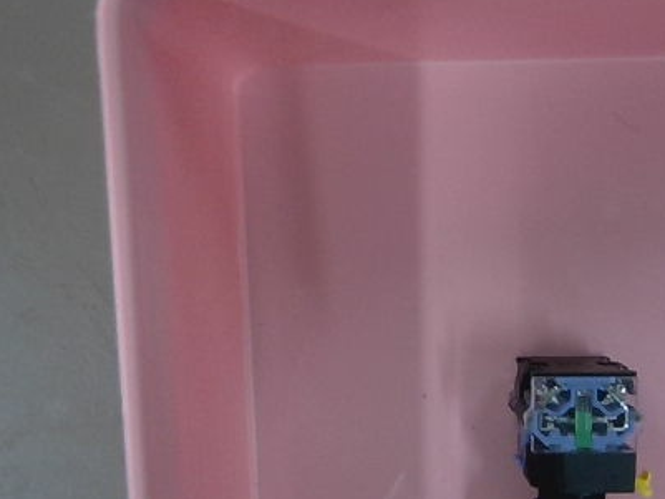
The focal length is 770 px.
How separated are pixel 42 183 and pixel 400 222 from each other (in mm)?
117

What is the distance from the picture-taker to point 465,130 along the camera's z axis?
0.819 ft

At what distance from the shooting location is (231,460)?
25.4 centimetres

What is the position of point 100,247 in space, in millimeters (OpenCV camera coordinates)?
(-76, 0, 260)

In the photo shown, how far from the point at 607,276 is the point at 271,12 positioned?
0.140 m

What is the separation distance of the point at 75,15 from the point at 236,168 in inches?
2.75

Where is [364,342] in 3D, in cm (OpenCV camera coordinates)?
(1.1, 3.1, 25.8)

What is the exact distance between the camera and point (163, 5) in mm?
170

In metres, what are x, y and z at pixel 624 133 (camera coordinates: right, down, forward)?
(0.096, -0.038, 0.247)

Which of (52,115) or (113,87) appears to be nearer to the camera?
(113,87)

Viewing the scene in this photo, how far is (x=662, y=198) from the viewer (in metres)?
0.248

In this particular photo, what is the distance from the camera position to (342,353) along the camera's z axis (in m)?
0.258

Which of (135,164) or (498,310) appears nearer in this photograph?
(135,164)

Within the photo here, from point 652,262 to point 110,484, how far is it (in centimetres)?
19.8

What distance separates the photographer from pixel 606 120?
24.7 centimetres

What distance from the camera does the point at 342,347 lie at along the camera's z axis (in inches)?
10.16

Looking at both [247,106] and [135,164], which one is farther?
[247,106]

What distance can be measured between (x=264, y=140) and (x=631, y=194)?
122mm

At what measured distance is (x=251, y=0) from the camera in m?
0.180

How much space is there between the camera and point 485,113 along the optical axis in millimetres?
249

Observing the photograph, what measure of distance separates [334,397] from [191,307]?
0.257ft
